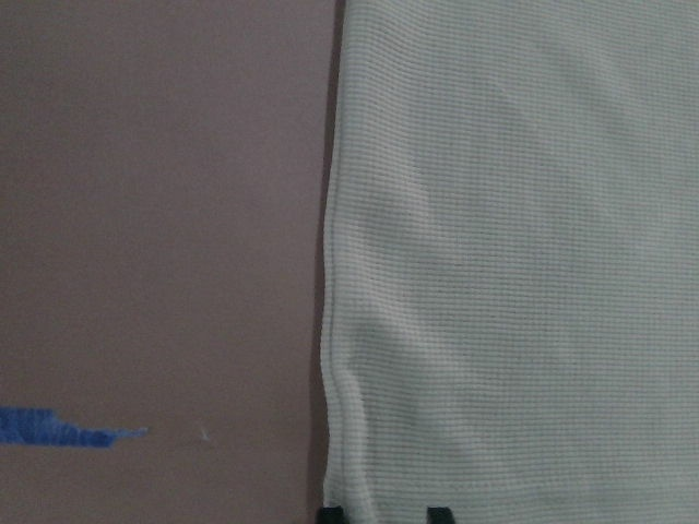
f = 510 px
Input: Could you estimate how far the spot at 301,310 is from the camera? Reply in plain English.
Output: 16 cm or so.
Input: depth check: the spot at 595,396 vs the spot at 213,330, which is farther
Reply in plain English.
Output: That's the spot at 595,396.
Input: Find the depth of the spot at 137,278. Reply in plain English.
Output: Close to 15 cm.
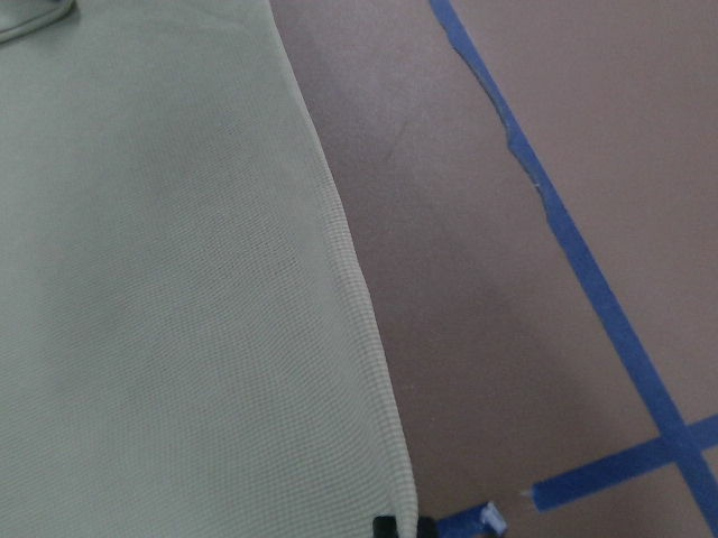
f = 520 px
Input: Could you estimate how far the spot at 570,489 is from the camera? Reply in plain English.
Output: 19 cm or so.
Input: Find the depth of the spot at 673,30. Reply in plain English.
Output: Close to 24 cm.
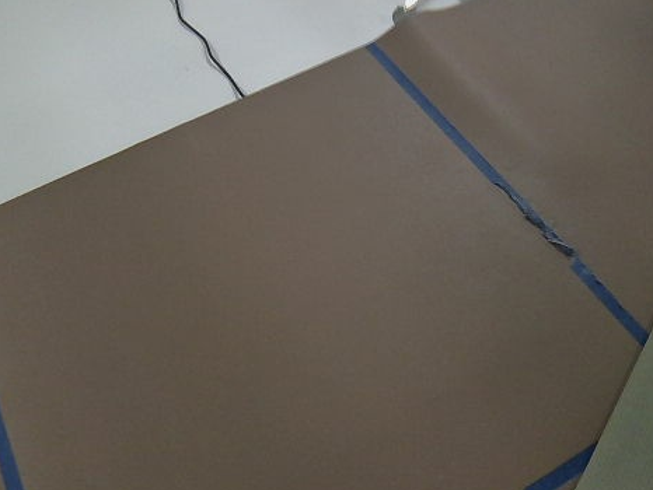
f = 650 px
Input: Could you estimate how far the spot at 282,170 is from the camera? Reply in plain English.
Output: 47 cm or so.
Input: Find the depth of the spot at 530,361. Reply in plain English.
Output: Close to 38 cm.
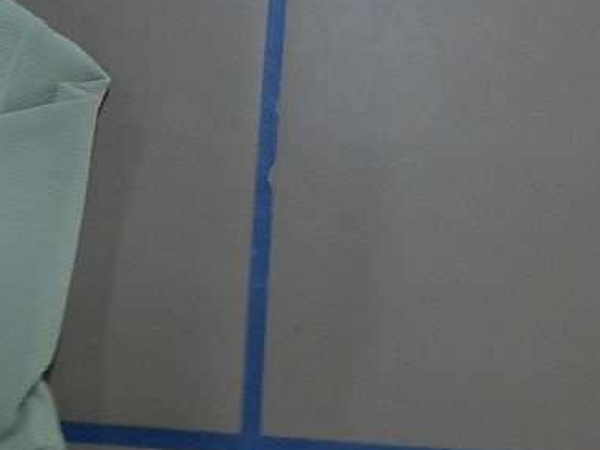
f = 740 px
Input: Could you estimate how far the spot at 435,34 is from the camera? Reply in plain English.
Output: 41 cm or so.
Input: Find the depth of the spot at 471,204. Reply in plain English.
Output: Close to 39 cm.
